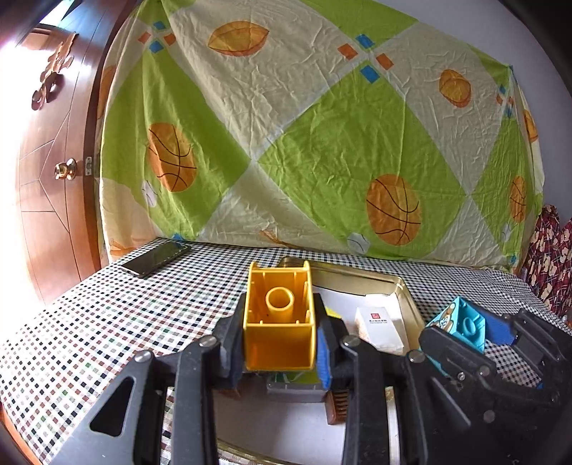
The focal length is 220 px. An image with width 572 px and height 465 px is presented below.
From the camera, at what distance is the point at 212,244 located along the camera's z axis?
0.515 m

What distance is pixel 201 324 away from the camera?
248 mm

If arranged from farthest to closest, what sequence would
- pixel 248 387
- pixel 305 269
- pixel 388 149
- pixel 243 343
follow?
pixel 388 149 → pixel 248 387 → pixel 305 269 → pixel 243 343

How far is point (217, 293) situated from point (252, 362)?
24.3 cm

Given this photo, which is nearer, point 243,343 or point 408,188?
point 243,343

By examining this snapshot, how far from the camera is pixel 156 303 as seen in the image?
0.891 feet

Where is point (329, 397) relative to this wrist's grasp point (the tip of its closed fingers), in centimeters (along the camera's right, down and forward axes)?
(4.2, 9.3, 1.5)

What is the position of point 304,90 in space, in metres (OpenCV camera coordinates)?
(0.051, -0.315, 0.366)

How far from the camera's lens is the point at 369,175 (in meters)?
0.418

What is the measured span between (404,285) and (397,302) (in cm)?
3.0

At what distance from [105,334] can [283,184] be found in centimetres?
41.9

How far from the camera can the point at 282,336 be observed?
0.303 ft

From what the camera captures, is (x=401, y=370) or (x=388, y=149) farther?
(x=388, y=149)

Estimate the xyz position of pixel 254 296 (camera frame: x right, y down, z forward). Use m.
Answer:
(-0.013, 0.026, 0.106)

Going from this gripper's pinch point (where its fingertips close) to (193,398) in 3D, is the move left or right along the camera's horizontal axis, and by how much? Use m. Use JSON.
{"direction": "left", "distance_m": 0.025}

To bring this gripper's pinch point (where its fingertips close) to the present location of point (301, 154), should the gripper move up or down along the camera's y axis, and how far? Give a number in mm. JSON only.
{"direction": "up", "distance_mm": 217}

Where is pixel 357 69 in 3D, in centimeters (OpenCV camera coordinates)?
(16.9, -38.0, 34.1)

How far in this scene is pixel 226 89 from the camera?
0.368m

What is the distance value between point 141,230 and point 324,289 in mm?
486

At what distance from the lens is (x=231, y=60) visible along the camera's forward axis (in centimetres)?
34.2

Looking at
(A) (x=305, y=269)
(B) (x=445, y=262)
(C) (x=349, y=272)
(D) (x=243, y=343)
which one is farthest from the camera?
(B) (x=445, y=262)

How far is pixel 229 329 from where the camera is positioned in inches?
3.41

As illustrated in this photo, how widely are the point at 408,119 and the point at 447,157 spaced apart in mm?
140

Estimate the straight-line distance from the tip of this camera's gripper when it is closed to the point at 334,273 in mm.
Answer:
225

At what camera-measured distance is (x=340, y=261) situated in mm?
473

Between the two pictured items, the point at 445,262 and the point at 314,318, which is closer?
the point at 314,318

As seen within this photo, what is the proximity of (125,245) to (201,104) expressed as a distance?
1.364 feet
